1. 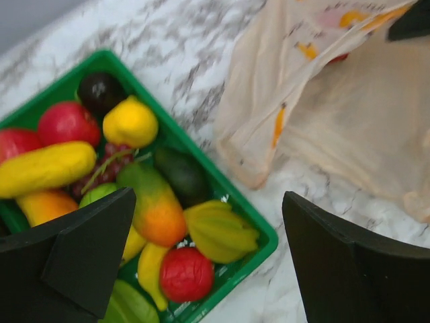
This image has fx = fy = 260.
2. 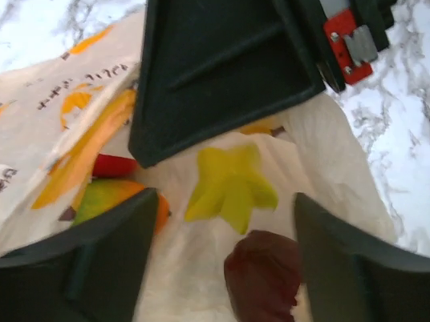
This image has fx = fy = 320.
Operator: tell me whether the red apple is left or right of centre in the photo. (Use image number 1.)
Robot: left
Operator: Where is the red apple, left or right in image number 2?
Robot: left
